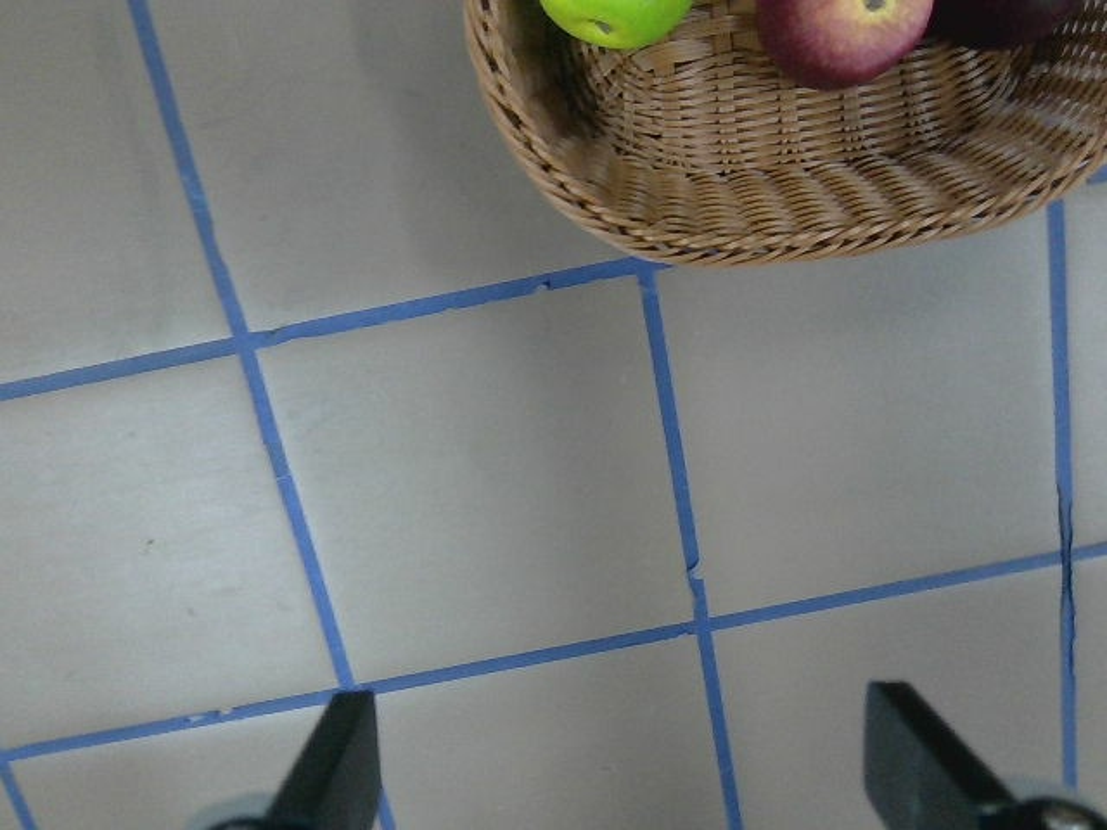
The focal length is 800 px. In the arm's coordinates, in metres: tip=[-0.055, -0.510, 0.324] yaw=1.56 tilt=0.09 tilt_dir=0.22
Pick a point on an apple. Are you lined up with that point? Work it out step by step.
Apple: pixel (832, 44)
Going straight down, the gripper lands at: (565, 403)
Gap right in the picture ≈ 0.122 m
Gap up in the picture ≈ 0.176 m
Picture right, in the arm's axes = (cos(yaw), sin(yaw)) = (cos(1.56), sin(1.56)) = (0.011, 1.000)
Picture up, in the arm's axes = (-sin(yaw), cos(yaw)) = (-1.000, 0.011)
Move = gap right · picture right + gap up · picture up = 0.122 · (0.011, 1.000) + 0.176 · (-1.000, 0.011) = (-0.175, 0.124) m
New position = tip + move = (-0.055, -0.510) + (-0.175, 0.124) = (-0.230, -0.386) m
Distance to move = √((-0.175)² + 0.124²) = 0.214 m
Lined up (within 0.02 m)? 0.214 ≥ 0.02, so no
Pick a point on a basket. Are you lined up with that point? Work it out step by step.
Basket: pixel (678, 147)
Going straight down, the gripper lands at: (565, 403)
Gap right in the picture ≈ 0.063 m
Gap up in the picture ≈ 0.141 m
Picture right, in the arm's axes = (cos(yaw), sin(yaw)) = (cos(1.56), sin(1.56)) = (0.011, 1.000)
Picture up, in the arm's axes = (-sin(yaw), cos(yaw)) = (-1.000, 0.011)
Move = gap right · picture right + gap up · picture up = 0.063 · (0.011, 1.000) + 0.141 · (-1.000, 0.011) = (-0.140, 0.065) m
New position = tip + move = (-0.055, -0.510) + (-0.140, 0.065) = (-0.195, -0.445) m
Distance to move = √((-0.140)² + 0.065²) = 0.154 m
Lined up (within 0.02 m)? 0.154 ≥ 0.02, so no
